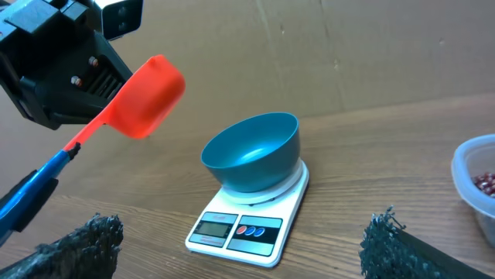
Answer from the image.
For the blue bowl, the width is 13.5 centimetres.
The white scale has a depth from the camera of 34.5 centimetres.
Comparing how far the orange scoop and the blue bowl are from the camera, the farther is the blue bowl.
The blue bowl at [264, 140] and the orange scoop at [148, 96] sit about 33.4 centimetres from each other.
